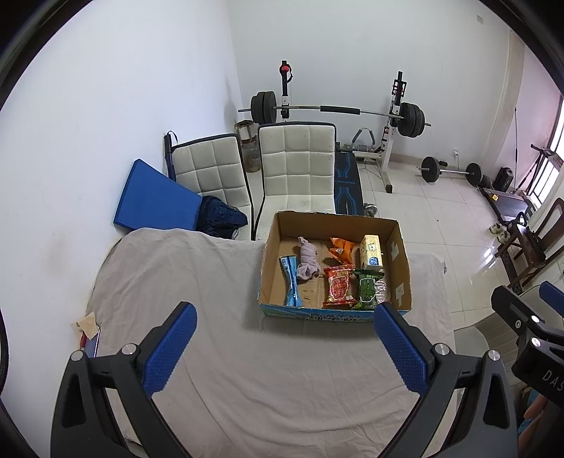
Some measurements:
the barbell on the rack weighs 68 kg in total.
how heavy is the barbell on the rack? the barbell on the rack weighs 68 kg.
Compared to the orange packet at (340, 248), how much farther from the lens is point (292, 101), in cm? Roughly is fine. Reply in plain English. Roughly 123 centimetres.
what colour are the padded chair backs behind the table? white with dark edges
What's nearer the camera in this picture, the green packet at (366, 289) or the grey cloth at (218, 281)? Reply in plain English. The green packet is closest.
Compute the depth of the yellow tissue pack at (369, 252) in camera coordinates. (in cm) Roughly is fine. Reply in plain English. Its depth is about 53 centimetres.
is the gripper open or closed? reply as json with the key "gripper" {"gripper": "open"}
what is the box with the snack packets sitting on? a table covered with a cloth
